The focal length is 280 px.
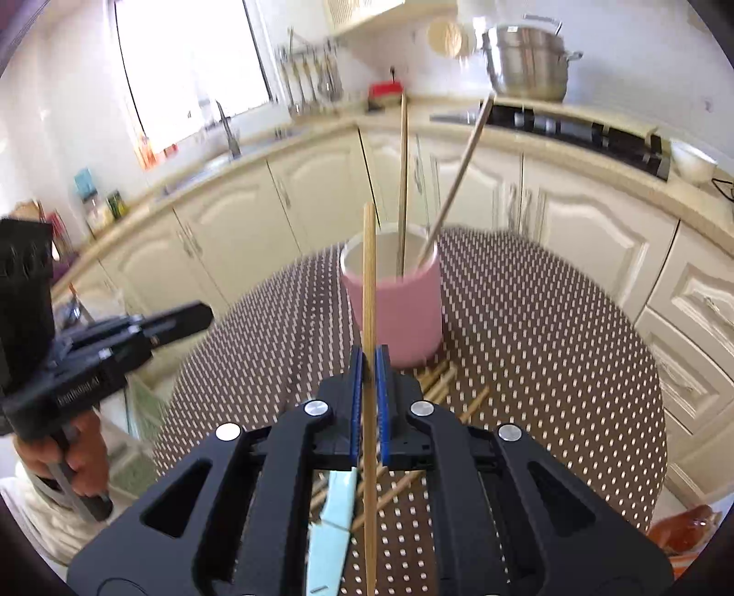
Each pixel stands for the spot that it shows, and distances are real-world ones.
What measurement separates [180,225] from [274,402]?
100.9 centimetres

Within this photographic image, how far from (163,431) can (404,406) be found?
33.5cm

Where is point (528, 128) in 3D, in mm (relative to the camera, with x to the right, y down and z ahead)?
(430, -418, 591)

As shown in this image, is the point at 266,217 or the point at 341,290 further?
the point at 266,217

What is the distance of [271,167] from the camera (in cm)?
103.8

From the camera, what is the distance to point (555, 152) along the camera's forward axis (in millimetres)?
465

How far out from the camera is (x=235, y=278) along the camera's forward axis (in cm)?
118.0

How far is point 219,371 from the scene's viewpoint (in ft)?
1.011

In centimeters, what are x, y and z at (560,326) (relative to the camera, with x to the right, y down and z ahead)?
(21.1, 4.7, 25.7)

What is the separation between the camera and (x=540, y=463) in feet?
0.172

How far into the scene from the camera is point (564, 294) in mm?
285

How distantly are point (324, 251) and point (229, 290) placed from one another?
3.027 ft

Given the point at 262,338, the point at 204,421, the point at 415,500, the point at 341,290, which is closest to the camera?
the point at 415,500

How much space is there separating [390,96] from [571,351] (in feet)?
5.497

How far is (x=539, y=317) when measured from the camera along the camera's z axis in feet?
0.893

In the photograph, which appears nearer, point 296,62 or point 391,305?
point 391,305

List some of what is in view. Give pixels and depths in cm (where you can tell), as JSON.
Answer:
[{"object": "sink", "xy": [230, 151], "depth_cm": 135.5}, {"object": "wooden chopstick", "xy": [369, 275], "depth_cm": 12.7}, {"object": "light-blue knife", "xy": [335, 527]}]

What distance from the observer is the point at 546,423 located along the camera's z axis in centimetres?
18.6
